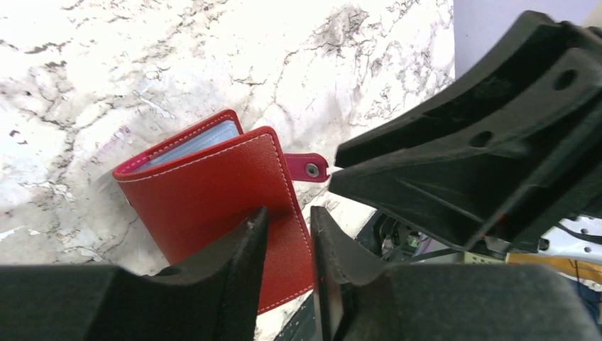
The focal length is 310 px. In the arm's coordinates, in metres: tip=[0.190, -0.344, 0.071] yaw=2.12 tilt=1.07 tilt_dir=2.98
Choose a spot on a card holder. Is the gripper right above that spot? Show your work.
Card holder: pixel (211, 174)
Spot straight below the gripper: (283, 211)
Gap right in the picture ≈ -0.031 m
Gap up in the picture ≈ 0.021 m
Picture right, in the arm's axes = (cos(yaw), sin(yaw)) = (cos(2.12), sin(2.12)) = (-0.522, 0.853)
Picture up, in the arm's axes = (-sin(yaw), cos(yaw)) = (-0.853, -0.522)
Move = gap right * picture right + gap up * picture up = -0.031 * (-0.522, 0.853) + 0.021 * (-0.853, -0.522) = (-0.002, -0.037) m
Goal = tip + move = (0.190, -0.344) + (-0.002, -0.037) = (0.188, -0.381) m
Length of the move = sqrt((-0.002)^2 + (-0.037)^2) = 0.037 m
Lined up (within 0.02 m)? 0.037 >= 0.02, so no
